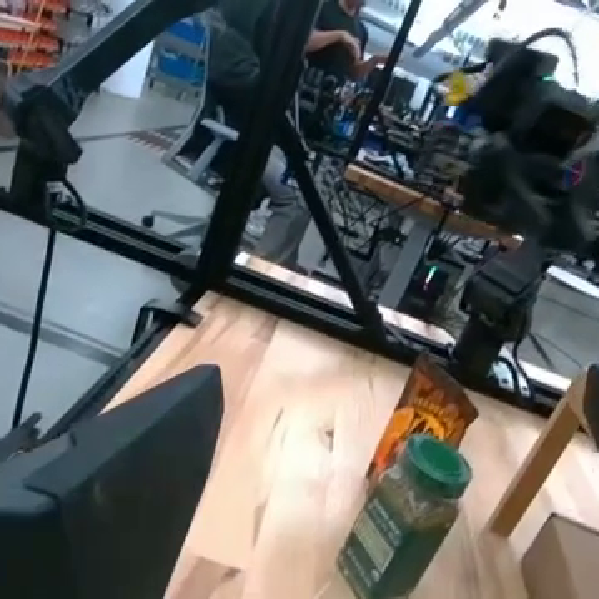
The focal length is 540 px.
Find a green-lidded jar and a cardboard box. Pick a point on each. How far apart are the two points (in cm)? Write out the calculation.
Green-lidded jar: at (406, 518), depth ≈ 32.0 cm
Cardboard box: at (579, 564), depth ≈ 37.9 cm
Gap across the image ≈ 14.1 cm
Depth gap = 37.9 - 32.0 = 5.9 cm
Straight-line distance = √(gap across the image² + depth gap²) = √(14.1² + 5.9²) = 15.3 cm
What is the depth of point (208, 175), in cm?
232.0
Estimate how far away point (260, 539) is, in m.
0.357
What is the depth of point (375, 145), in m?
2.258
